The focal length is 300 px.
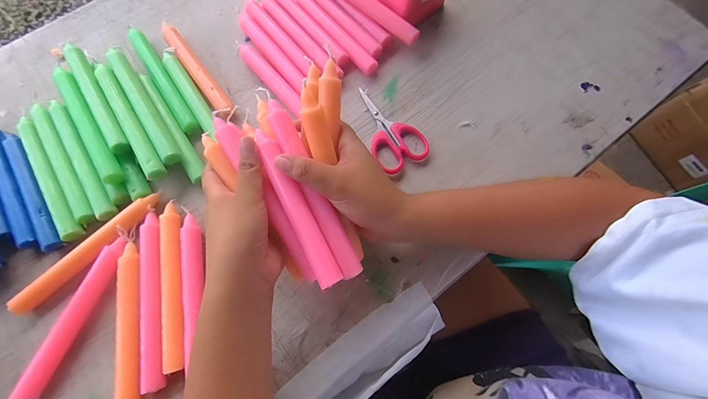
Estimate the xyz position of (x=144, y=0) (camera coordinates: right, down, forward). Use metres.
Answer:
(-0.289, -0.273, 0.413)

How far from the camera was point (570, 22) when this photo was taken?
38.1 centimetres

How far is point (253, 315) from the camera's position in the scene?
22.8 cm

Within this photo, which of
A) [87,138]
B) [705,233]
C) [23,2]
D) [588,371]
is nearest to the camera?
[705,233]

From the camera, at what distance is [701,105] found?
0.93 metres

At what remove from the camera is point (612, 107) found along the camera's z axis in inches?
13.86

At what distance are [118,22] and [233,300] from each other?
43.2 centimetres

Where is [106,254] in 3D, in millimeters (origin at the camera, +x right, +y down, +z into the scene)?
(-247, 55, 299)

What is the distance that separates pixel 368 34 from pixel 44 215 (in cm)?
41.1

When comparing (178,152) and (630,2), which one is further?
(630,2)

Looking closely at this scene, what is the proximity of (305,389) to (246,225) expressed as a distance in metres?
0.17

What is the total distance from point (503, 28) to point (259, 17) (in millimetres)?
310

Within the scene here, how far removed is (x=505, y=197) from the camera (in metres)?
0.27

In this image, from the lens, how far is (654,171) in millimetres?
1110

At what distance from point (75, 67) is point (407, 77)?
1.280ft

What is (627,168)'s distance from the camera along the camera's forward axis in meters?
1.16

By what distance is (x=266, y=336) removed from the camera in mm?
244

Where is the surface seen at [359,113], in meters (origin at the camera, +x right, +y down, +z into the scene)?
(0.007, -0.102, 0.357)

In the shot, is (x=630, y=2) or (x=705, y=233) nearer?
(x=705, y=233)

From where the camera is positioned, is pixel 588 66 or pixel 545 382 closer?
pixel 545 382

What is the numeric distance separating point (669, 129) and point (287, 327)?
1411 millimetres

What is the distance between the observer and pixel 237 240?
22.2 cm

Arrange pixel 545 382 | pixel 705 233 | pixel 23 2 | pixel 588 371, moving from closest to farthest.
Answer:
pixel 705 233, pixel 545 382, pixel 588 371, pixel 23 2
